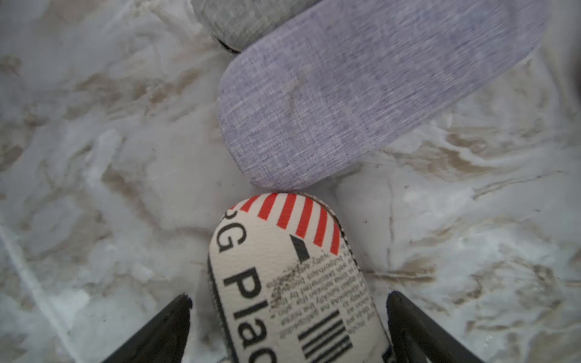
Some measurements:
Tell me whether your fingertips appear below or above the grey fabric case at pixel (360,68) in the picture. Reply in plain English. In the picture, the fingertips are below the grey fabric case at pixel (360,68).
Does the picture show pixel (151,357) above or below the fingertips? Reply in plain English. Pixel (151,357) appears below the fingertips in the picture.
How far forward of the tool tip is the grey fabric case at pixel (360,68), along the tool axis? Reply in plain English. In the pointing direction, the distance still to close between the jaws and the grey fabric case at pixel (360,68) is 0.031 metres.
